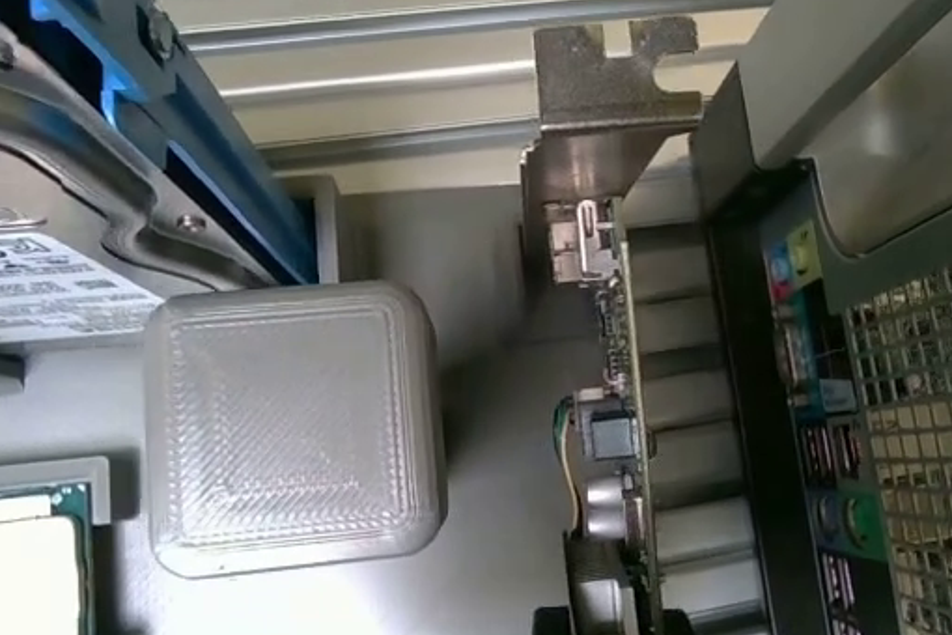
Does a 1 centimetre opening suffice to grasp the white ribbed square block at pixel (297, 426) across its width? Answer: no
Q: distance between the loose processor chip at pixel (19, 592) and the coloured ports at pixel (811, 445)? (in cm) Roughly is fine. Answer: approx 21 centimetres
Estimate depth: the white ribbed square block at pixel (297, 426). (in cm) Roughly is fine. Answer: The depth is 8 centimetres.
